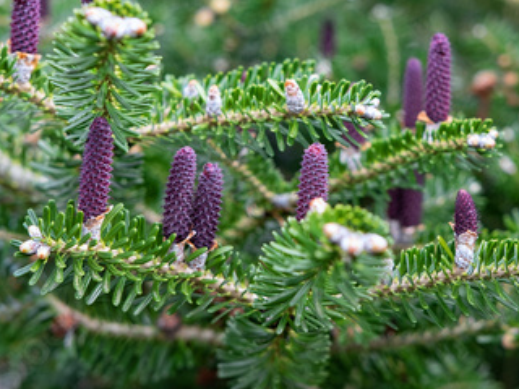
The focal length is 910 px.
the slender branch near (x=235, y=120) observed depth: 44.6 centimetres.
the immature seed cone near (x=96, y=169) to the slender branch near (x=235, y=120) dist: 7.6 centimetres.
farther object (the spot at (x=250, y=193) | the fir branch near (x=261, y=106)): The spot at (x=250, y=193).
lens-to-immature seed cone near (x=96, y=169) distance: 40.9 centimetres.
camera range to the spot at (x=5, y=88): 44.2 centimetres.
